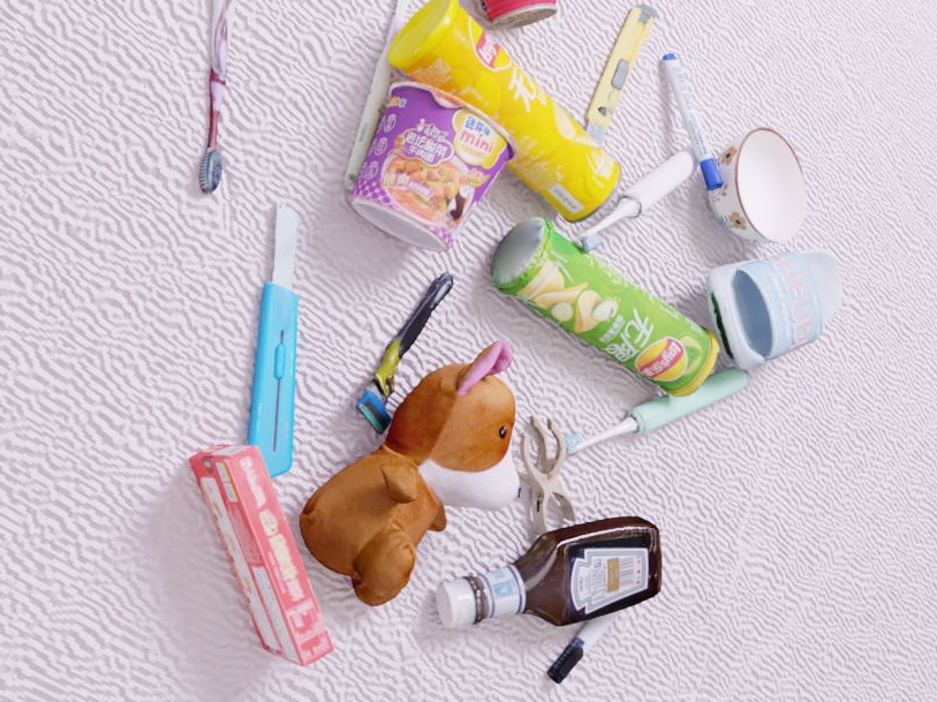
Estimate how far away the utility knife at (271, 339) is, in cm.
77.6
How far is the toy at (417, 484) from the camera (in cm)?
78.6
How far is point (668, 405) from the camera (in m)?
0.971
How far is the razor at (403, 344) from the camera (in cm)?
83.5
